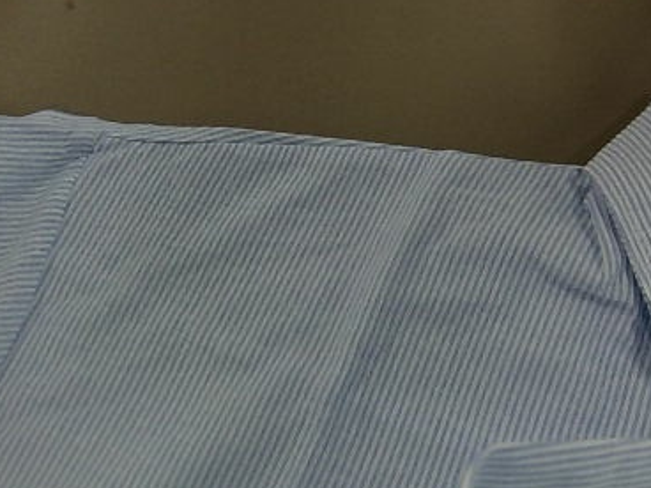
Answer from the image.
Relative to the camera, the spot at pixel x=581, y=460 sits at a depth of 23.5 cm.
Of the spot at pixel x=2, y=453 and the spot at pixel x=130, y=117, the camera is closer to the spot at pixel x=2, y=453.
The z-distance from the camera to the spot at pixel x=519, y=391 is 26.0 cm.
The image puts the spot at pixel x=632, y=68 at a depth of 30.6 cm.
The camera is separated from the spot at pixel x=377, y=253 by 28.1 cm.
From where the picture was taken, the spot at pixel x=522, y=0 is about 32.0 cm away.
